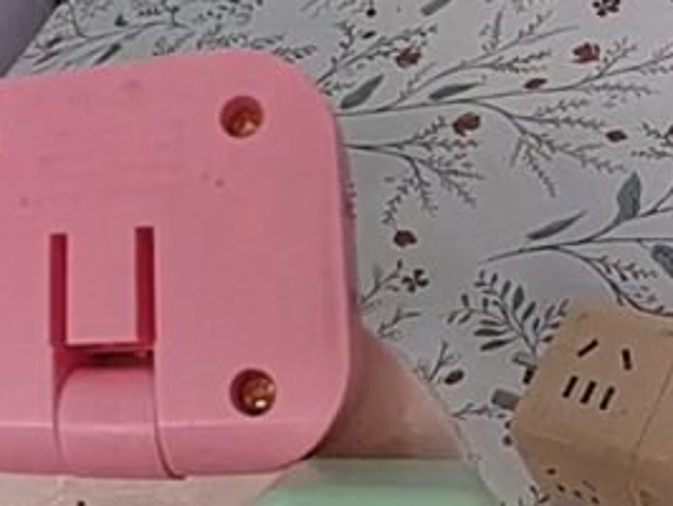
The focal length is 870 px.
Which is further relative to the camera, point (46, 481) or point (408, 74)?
point (408, 74)

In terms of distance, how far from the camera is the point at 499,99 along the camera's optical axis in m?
0.43

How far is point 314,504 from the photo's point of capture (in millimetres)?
81

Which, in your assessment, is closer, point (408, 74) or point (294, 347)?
point (294, 347)

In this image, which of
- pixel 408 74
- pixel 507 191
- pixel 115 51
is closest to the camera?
pixel 507 191

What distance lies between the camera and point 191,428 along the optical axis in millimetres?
105

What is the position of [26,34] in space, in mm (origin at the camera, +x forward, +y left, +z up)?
(775, 300, 205)

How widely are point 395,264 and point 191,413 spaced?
0.29m

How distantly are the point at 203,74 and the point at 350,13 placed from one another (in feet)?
1.46

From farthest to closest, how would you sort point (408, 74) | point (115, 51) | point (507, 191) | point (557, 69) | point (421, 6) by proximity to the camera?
point (115, 51) > point (421, 6) > point (408, 74) > point (557, 69) > point (507, 191)

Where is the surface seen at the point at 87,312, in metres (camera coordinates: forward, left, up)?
(0.108, 0.032, -0.008)

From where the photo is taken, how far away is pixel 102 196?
0.11 m

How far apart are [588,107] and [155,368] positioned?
0.34 m

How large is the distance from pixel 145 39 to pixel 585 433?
487 millimetres

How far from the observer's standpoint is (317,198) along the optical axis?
0.11 metres

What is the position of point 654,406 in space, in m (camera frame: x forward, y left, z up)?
(0.242, -0.093, -0.047)

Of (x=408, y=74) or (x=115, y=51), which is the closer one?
(x=408, y=74)

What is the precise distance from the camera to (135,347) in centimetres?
11.0

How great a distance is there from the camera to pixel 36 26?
31.04 inches

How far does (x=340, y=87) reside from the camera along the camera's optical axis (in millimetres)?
492

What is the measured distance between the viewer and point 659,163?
367 mm

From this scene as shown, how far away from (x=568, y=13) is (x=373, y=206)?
0.16 m

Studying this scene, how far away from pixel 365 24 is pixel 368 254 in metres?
0.19
